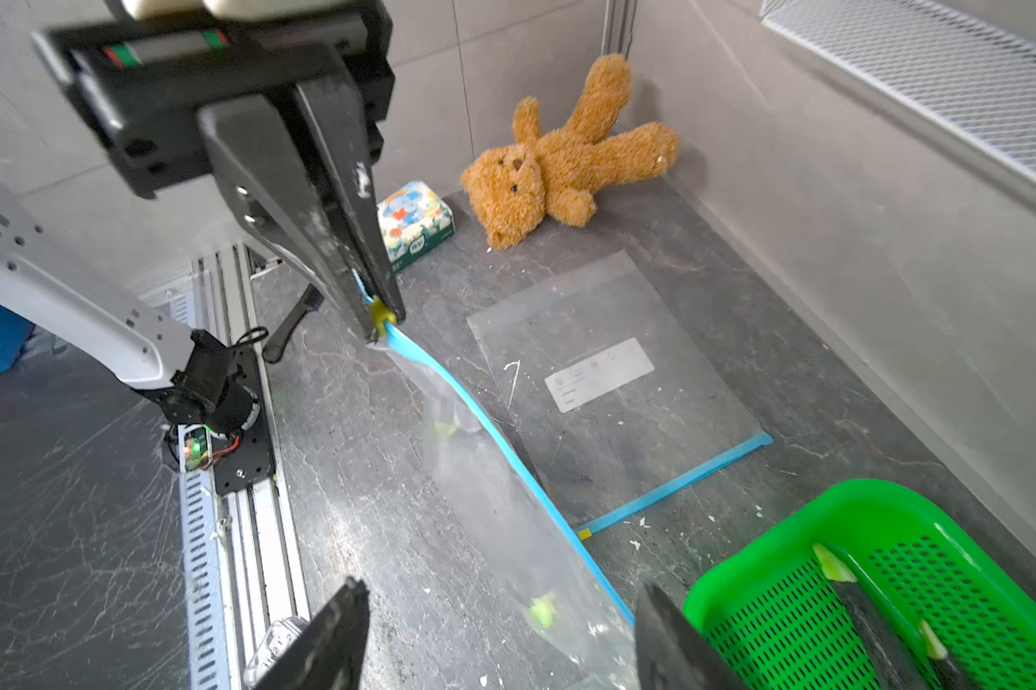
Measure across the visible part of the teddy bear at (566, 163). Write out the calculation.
Physical span: about 21.0 cm
Edges: (524, 99), (596, 210)
Span in the image = sqrt((596 - 524)^2 + (210 - 99)^2) = 132 px
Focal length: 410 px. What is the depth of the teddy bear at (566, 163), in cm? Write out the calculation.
Distance from the camera = focal length * physical span / span in the image = 410 * 21.0 / 132 = 65.2 cm
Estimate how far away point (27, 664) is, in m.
0.44
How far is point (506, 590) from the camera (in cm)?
43.8
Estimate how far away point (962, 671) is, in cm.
35.7
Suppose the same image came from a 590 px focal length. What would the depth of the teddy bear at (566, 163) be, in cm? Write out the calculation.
Distance from the camera = focal length * physical span / span in the image = 590 * 21.0 / 132 = 93.9 cm
